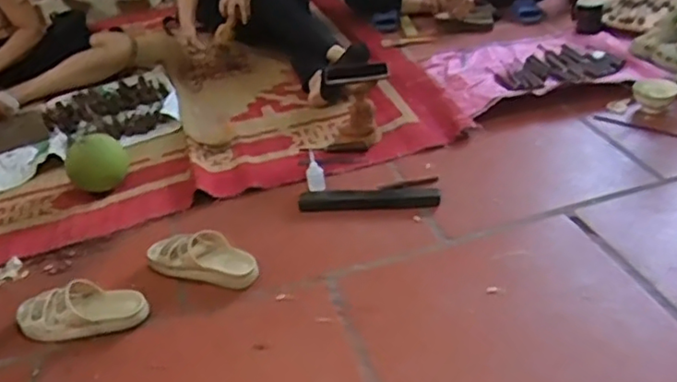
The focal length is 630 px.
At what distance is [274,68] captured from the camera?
1.844 m

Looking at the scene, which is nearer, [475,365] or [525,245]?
[475,365]

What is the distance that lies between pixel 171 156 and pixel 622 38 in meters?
1.296

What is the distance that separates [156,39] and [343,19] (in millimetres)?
632

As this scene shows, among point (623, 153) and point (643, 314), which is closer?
point (643, 314)

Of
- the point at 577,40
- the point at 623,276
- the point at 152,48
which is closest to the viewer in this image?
the point at 623,276

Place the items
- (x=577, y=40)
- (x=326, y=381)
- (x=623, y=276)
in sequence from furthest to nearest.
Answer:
(x=577, y=40) > (x=623, y=276) > (x=326, y=381)

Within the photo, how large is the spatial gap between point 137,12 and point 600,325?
2003 mm

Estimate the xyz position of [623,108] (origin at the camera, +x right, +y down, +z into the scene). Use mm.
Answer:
(699, -202, 1515)

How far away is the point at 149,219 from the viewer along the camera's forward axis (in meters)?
1.350

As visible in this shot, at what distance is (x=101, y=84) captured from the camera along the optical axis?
6.339 feet

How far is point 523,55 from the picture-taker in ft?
5.633

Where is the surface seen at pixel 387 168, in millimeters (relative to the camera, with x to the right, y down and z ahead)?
(109, -49, 1376)

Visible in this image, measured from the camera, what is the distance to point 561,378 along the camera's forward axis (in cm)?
94.8

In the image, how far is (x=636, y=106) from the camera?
1.507 metres

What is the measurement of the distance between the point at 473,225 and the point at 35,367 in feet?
2.739

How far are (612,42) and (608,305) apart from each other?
101.7 cm

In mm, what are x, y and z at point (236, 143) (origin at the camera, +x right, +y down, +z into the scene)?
(-246, -114, 1552)

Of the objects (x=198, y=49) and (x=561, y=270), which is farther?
(x=198, y=49)

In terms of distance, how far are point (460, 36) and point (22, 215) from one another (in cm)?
127.5

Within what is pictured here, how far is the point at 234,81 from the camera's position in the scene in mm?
1852

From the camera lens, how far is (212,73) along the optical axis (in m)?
1.910

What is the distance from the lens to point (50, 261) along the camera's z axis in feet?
4.163
